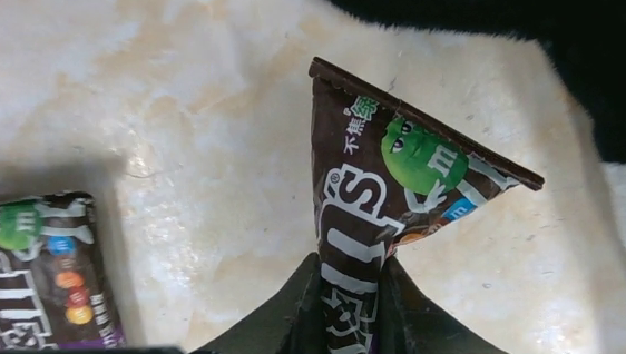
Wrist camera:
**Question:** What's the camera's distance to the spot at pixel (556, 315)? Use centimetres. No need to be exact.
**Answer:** 21 cm.

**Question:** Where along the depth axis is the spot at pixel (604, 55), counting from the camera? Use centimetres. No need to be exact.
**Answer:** 14 cm.

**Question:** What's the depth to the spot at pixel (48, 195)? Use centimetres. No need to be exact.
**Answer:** 18 cm.

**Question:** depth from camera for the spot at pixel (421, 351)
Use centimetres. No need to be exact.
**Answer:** 8 cm.

